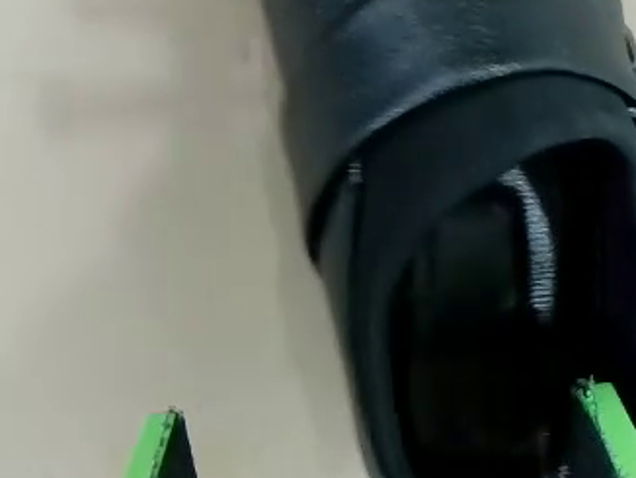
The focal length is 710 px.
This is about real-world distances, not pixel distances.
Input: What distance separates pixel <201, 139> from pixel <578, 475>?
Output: 12.6 centimeters
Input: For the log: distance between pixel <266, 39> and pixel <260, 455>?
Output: 13.2 centimeters
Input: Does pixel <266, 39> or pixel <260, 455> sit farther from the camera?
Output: Pixel <260, 455>
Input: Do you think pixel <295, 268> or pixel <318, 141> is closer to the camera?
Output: Pixel <318, 141>
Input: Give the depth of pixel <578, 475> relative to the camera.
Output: 12.5 centimeters
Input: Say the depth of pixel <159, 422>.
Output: 12.7 centimeters
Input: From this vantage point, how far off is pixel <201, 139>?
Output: 18.8 centimeters
